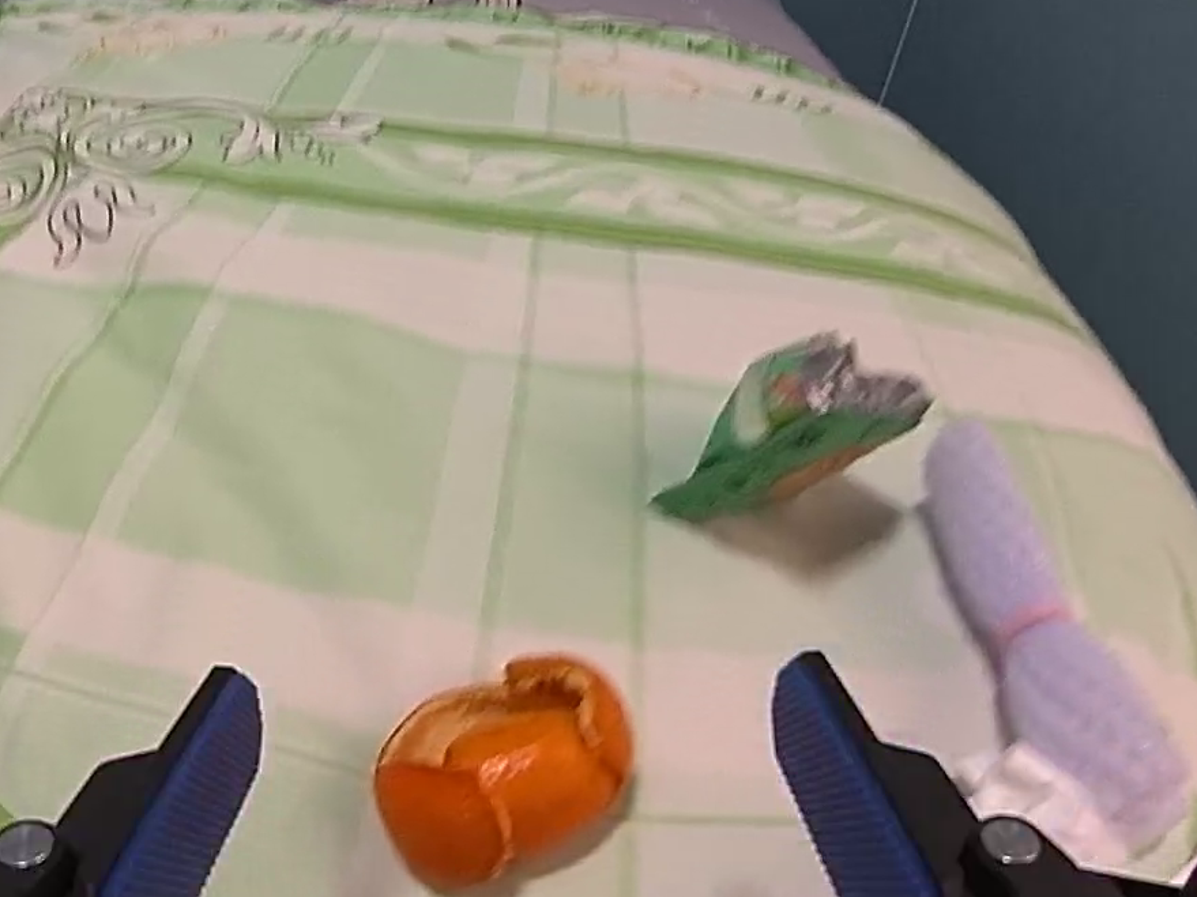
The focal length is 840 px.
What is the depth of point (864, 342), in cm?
33.8
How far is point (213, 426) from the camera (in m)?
0.271
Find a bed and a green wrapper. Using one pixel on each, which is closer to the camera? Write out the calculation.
Bed: at (268, 349), depth ≈ 29.9 cm
Green wrapper: at (787, 445), depth ≈ 22.6 cm
Compare the depths: 22.6 < 29.9
Closer: green wrapper
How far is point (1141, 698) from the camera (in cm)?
18.0
